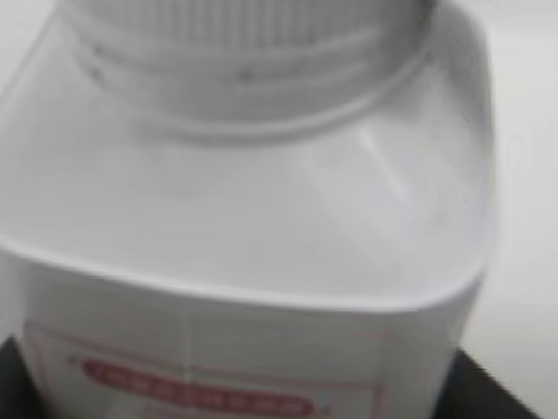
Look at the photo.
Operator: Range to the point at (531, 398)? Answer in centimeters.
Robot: 16.8
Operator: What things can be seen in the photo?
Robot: A white plastic bottle with a ribbed cap and a label with red markings, and dark shapes at the lower corners.
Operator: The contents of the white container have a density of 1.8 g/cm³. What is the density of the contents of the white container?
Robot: 1.8 g/cm³
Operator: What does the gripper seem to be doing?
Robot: It seems to be reaching for or holding the object right in front of the camera.
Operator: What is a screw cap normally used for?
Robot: It is used to close a container so that its contents stay inside.
